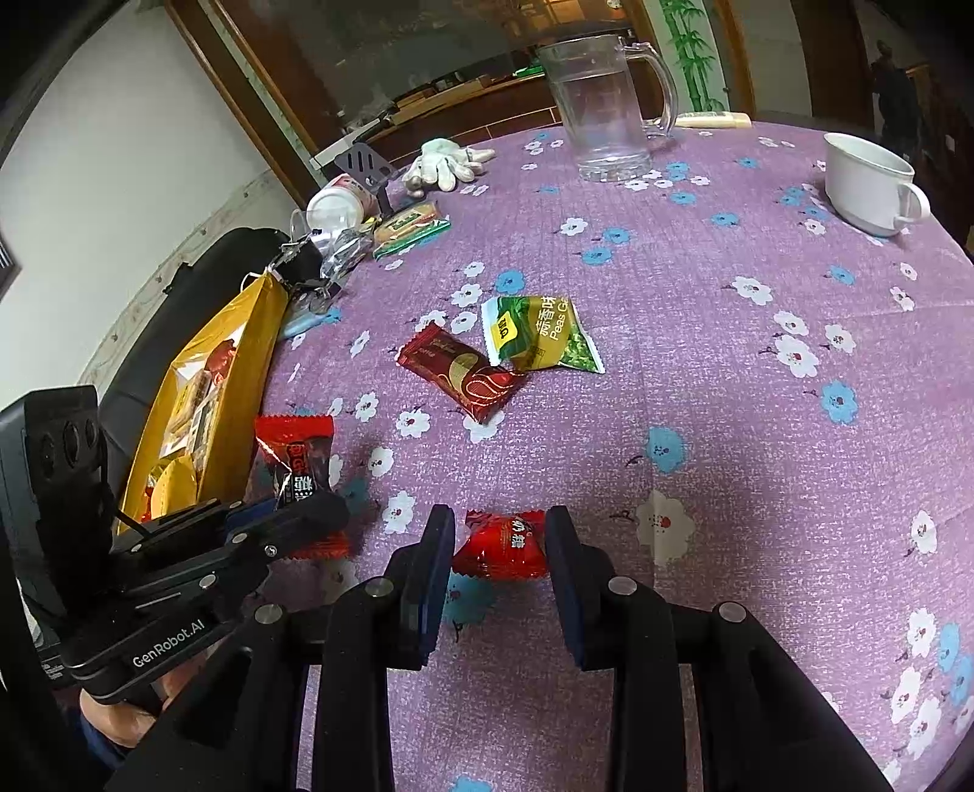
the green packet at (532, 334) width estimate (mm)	34
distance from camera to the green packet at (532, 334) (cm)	17.0
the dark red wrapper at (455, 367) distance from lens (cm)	19.5
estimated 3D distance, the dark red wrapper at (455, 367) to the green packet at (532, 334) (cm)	4.7
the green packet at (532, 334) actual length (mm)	50
